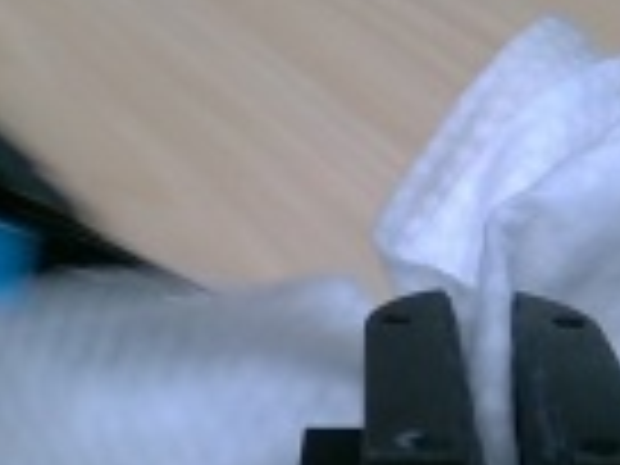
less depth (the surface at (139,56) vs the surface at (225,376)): surface at (225,376)
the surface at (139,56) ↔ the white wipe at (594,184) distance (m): 0.20
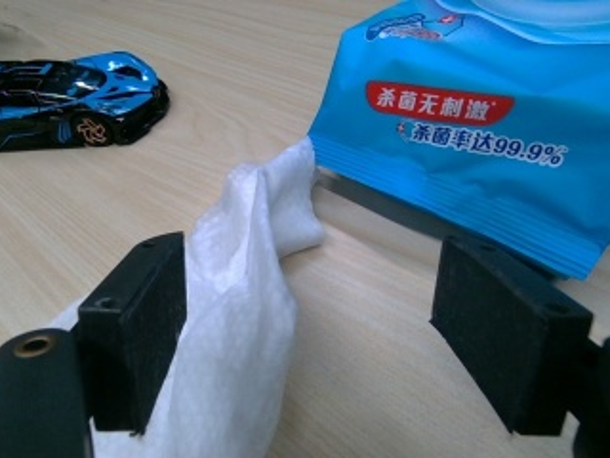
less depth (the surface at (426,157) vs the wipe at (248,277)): wipe at (248,277)
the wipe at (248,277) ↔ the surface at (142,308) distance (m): 0.06
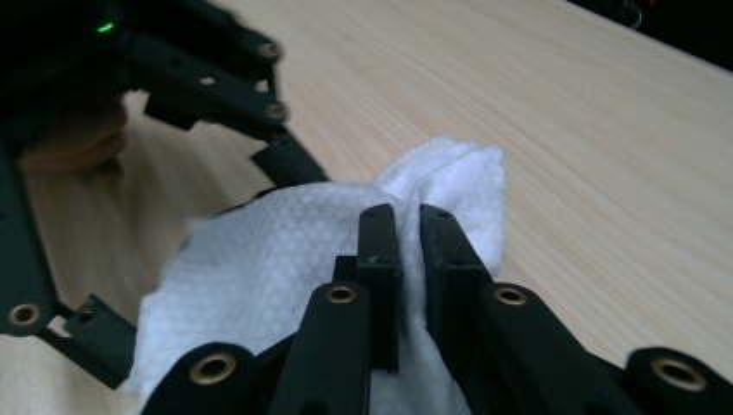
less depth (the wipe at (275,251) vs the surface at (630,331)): wipe at (275,251)
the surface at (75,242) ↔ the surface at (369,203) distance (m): 0.13
